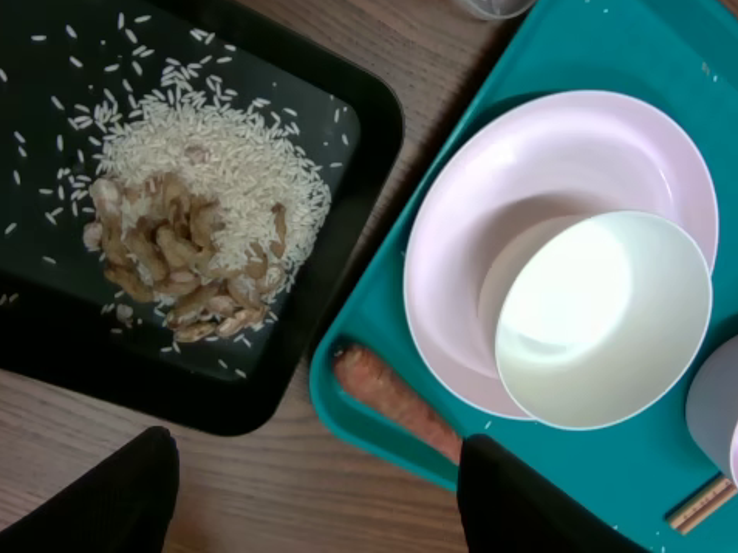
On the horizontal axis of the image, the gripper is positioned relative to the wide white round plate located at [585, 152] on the left.
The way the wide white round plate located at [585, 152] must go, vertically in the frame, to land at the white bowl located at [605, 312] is down.
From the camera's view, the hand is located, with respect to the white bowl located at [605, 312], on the left.
